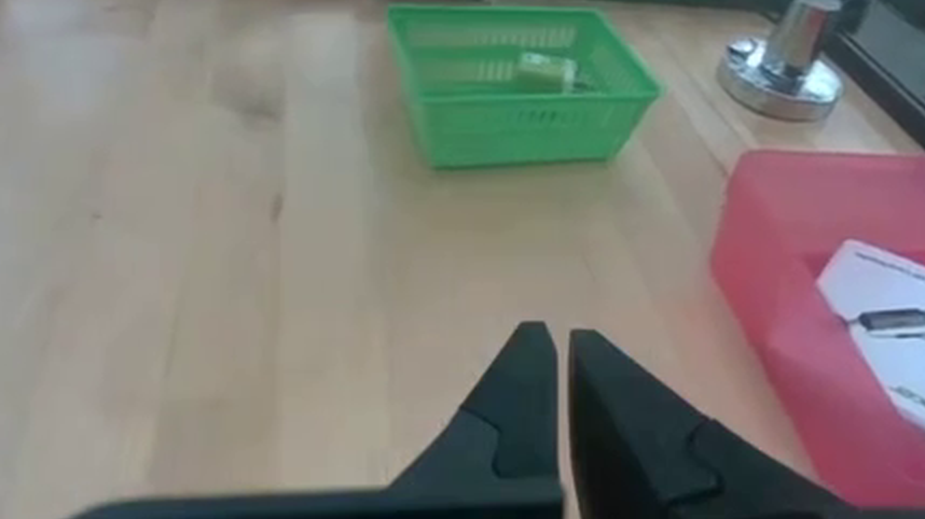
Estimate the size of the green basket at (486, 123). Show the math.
Real size ≈ 15.6 cm
Edges: (404, 87), (658, 87)
Size in pixels = 658 - 404 = 254 px
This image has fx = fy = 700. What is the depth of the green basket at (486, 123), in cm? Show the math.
Distance from the camera = focal length * real size / size in pixels = 700 * 15.6 / 254 = 43.0 cm
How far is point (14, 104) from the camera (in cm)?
40.4
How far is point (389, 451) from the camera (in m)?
0.29
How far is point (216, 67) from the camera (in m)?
0.47
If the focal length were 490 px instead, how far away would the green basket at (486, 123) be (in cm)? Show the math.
Distance from the camera = focal length * real size / size in pixels = 490 * 15.6 / 254 = 30.1 cm
